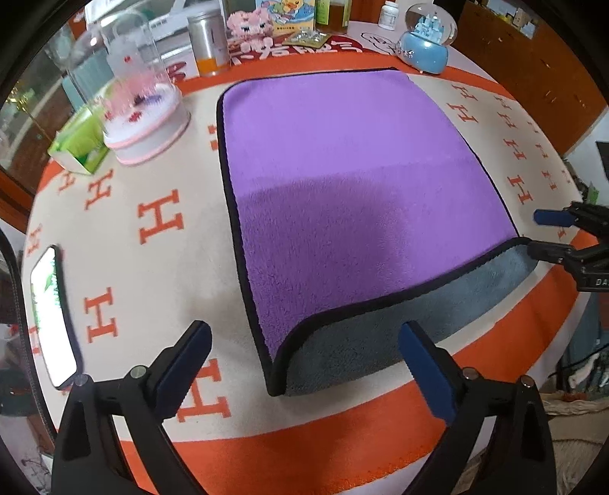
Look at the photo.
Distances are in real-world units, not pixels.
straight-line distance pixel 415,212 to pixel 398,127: 111 millimeters
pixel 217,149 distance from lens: 202 millimeters
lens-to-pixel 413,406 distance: 138 millimeters
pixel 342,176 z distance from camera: 190 millimeters
